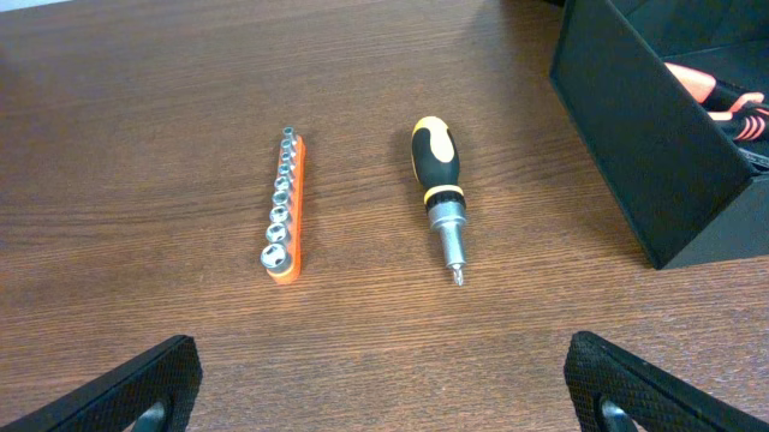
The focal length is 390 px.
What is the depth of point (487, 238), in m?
0.241
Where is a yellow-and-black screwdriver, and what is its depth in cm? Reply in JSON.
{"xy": [434, 149], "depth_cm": 24.8}
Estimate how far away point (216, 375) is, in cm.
21.4
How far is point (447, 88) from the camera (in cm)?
32.5
